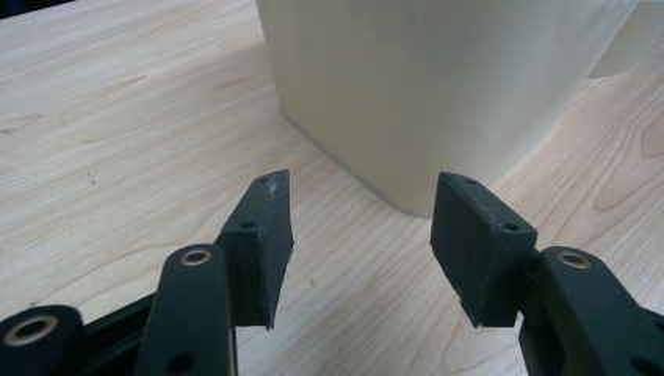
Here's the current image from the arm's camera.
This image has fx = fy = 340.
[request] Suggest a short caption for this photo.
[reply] Open gripper facing a cream-colored object
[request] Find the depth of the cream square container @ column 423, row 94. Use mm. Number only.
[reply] 119
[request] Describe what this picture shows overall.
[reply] A black two-fingered gripper is held open over a light wood-grain surface. In front of it is a smooth, cream-colored object with a rounded corner, and part of another pale object shows at the upper right.
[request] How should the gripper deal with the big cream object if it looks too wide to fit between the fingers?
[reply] Try gripping it by a thin edge or rim if it has one, or gently push it instead.
